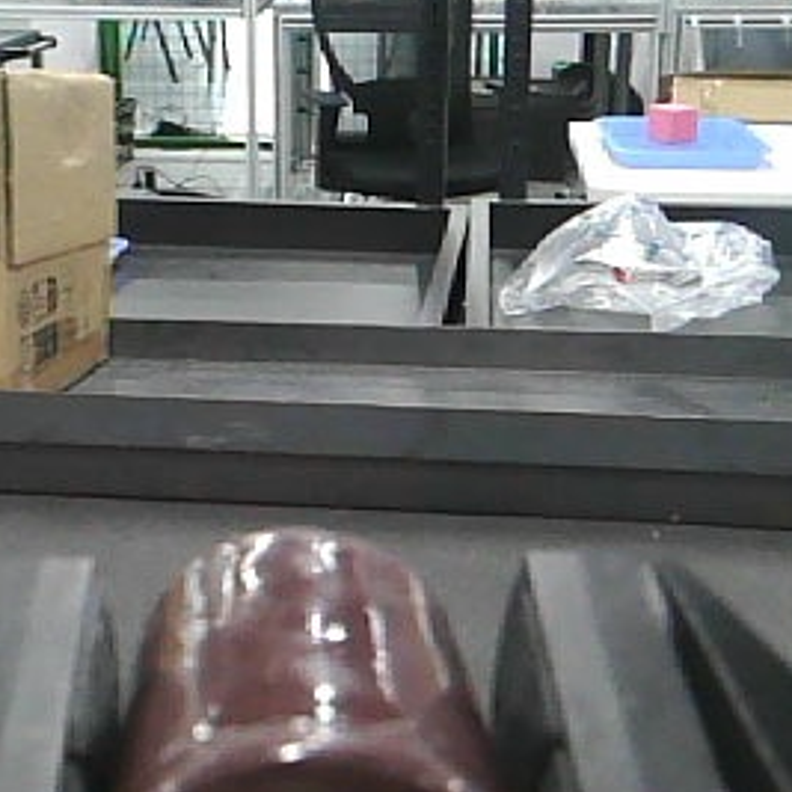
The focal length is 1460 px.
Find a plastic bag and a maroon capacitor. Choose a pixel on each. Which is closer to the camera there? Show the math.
Plastic bag: at (618, 253), depth ~ 158.8 cm
Maroon capacitor: at (301, 728), depth ~ 8.7 cm
Comparison: 8.7 < 158.8
Closer: maroon capacitor
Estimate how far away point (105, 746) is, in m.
0.091
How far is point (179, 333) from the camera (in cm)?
118.4
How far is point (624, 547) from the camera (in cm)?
89.5
